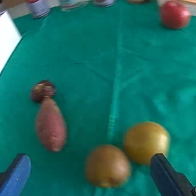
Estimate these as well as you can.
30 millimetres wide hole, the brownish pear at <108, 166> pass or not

no

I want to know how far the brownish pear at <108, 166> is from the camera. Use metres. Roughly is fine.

about 0.15 metres

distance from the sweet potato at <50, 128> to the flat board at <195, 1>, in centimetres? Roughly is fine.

about 44 centimetres

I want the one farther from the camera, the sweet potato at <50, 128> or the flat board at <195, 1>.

the flat board

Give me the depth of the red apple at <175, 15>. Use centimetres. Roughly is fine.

about 27 centimetres

